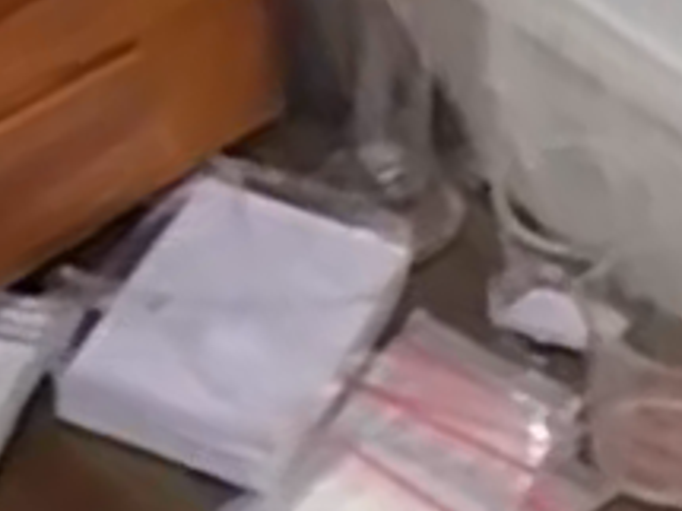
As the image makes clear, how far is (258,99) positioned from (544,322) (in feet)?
0.448

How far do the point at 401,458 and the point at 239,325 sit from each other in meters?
0.071

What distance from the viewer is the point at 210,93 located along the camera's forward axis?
0.781m

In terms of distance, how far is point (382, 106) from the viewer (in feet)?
2.607

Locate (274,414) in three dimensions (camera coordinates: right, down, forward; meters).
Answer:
(-0.022, 0.053, 0.712)

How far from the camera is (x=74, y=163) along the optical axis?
2.422ft

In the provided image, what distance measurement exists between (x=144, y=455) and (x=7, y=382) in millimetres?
58

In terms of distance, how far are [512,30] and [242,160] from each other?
11.6 cm

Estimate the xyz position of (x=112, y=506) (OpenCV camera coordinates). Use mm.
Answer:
(-77, 84, 715)

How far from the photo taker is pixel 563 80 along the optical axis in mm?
731

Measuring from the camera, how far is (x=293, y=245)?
2.497 feet

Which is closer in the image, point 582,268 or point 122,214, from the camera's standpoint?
point 582,268

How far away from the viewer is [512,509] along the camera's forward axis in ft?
2.302

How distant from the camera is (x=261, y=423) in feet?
2.341

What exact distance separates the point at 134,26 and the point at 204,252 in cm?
8.3

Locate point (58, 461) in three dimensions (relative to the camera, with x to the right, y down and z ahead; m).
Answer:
(-0.097, 0.071, 0.729)

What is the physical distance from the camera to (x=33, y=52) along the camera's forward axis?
2.367 feet

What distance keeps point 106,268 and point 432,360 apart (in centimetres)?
12.2

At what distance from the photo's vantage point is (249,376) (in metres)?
0.711
